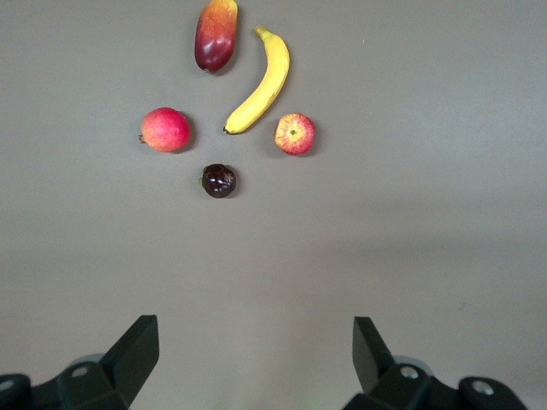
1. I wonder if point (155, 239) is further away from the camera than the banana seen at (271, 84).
yes
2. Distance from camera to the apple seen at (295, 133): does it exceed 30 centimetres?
yes
